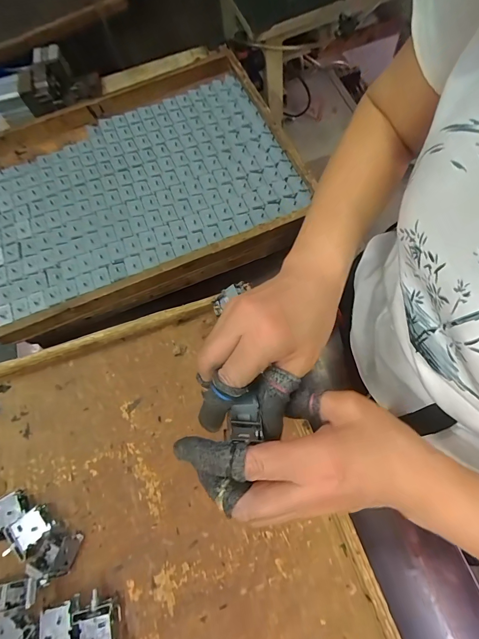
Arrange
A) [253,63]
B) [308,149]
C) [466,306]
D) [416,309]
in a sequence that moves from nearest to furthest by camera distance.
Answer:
[466,306] < [416,309] < [253,63] < [308,149]

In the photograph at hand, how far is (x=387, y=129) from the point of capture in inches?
11.63

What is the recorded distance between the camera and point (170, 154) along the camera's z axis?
51.7 centimetres

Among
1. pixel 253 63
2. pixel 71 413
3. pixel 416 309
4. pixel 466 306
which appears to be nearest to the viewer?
pixel 466 306

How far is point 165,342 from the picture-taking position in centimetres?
45.7

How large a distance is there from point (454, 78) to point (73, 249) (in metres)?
0.451

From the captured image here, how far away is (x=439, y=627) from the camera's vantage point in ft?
1.105

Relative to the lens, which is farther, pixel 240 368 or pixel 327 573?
pixel 327 573

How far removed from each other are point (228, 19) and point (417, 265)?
43.70 inches

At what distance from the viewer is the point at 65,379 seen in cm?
43.1

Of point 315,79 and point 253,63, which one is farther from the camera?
point 315,79

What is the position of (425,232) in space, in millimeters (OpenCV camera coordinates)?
(123, -58, 215)

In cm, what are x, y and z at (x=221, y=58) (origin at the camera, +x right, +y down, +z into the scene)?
(-3.3, -47.5, 59.5)

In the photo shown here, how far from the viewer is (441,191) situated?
204 mm

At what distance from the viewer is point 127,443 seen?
0.405m

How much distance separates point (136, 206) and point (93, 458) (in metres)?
0.347

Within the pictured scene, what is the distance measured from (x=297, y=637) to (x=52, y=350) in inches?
16.68

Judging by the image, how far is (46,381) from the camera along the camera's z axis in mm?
429

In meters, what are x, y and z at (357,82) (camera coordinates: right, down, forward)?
(0.427, -0.856, 1.182)

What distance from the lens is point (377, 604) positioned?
0.327 meters

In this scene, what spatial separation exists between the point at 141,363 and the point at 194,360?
0.072 m

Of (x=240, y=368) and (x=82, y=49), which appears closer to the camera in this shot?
(x=240, y=368)

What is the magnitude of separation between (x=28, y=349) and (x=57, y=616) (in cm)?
33.4
